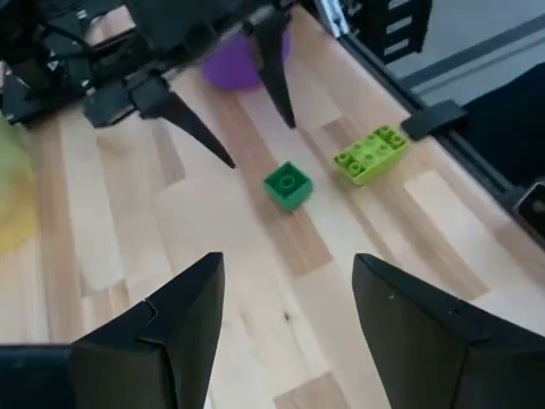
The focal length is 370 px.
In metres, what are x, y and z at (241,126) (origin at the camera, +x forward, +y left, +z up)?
(0.411, 0.035, 0.087)

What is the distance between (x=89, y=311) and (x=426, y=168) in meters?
0.333

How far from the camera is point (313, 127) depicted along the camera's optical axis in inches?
15.39

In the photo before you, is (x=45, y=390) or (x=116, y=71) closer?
(x=45, y=390)

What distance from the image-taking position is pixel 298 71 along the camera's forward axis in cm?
44.4

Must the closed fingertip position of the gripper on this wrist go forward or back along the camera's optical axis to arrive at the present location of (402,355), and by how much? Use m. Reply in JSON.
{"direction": "back", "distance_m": 0.031}

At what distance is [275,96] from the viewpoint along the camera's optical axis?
0.275 meters

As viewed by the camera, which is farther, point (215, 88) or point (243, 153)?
point (215, 88)

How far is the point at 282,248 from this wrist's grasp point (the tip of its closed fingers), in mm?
216

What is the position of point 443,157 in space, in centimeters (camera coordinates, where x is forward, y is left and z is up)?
(34.4, -15.7, 4.4)

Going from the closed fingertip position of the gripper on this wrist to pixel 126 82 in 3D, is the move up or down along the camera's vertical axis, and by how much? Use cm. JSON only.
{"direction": "up", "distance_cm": 10.4}

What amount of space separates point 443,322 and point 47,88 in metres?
0.546

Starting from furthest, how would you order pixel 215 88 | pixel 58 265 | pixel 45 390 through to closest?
pixel 215 88 → pixel 58 265 → pixel 45 390

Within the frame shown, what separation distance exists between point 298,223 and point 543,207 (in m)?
0.184

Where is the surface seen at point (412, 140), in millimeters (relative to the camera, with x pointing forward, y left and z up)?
(360, -135, 62)

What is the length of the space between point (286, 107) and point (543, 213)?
0.201 metres

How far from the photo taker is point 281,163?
0.375 m

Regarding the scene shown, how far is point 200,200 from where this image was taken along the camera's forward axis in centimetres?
36.8

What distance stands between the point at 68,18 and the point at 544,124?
657 millimetres

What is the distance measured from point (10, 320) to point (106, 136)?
0.227 m

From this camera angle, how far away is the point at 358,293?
10.2cm

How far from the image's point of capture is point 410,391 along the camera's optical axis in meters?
0.076

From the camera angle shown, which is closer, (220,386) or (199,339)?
(199,339)

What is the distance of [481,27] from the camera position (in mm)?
1623

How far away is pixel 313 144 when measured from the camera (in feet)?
1.243

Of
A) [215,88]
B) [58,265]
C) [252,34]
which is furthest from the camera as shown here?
[215,88]

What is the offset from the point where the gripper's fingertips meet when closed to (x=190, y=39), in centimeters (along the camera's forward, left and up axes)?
(13.3, 6.1, 13.0)
